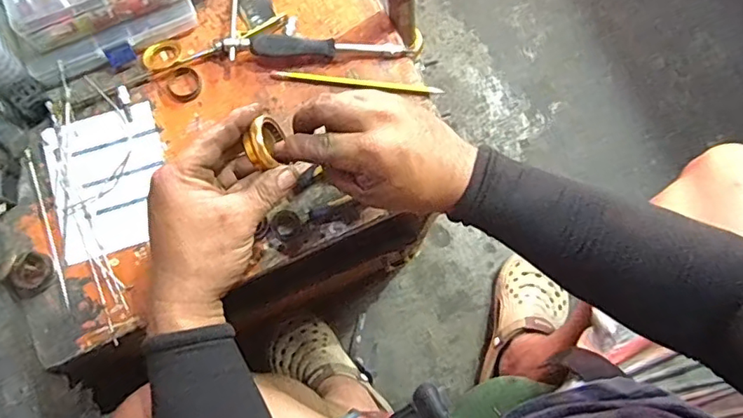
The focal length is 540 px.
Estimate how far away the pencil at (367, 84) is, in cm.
55.7
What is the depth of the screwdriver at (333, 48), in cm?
55.3
